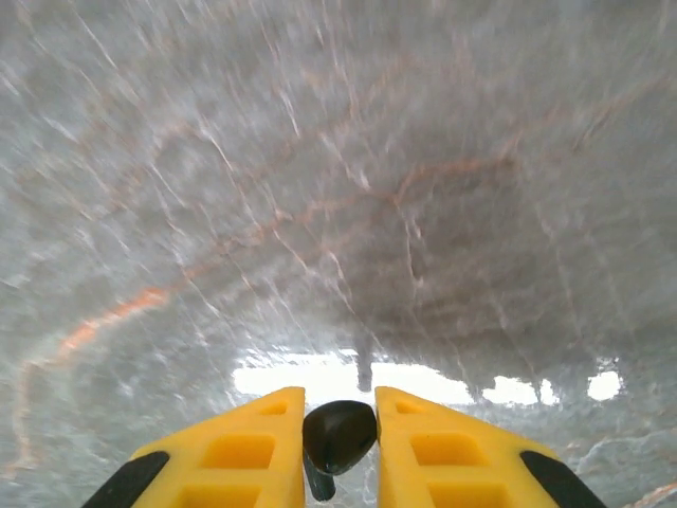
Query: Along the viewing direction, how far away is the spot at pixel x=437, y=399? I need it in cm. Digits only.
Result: 11.7
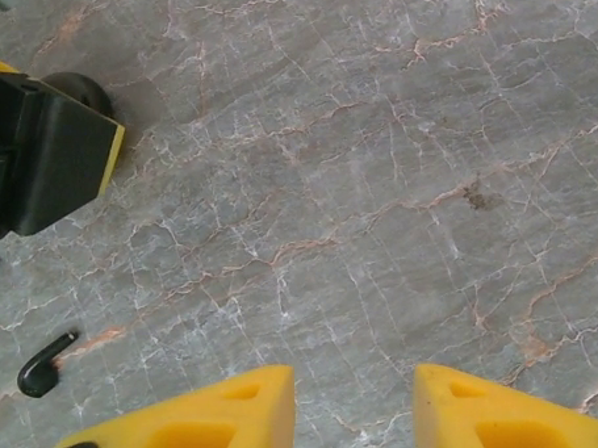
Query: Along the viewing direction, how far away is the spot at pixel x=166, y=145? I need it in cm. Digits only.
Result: 26.1
